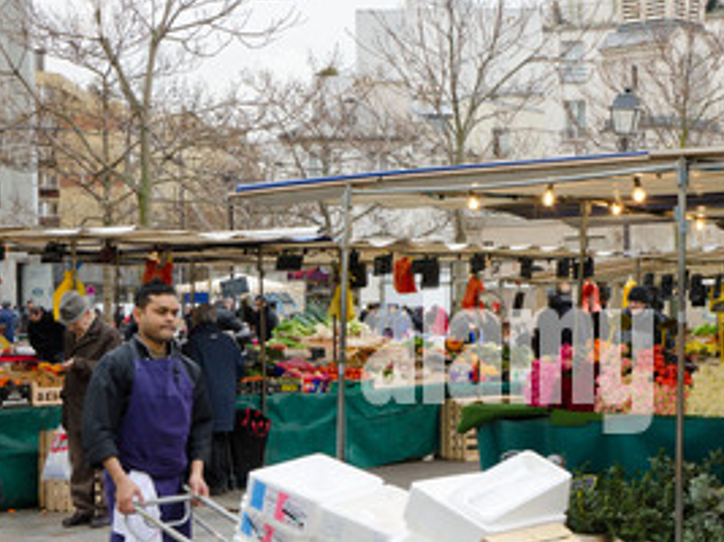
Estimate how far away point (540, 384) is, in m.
9.797
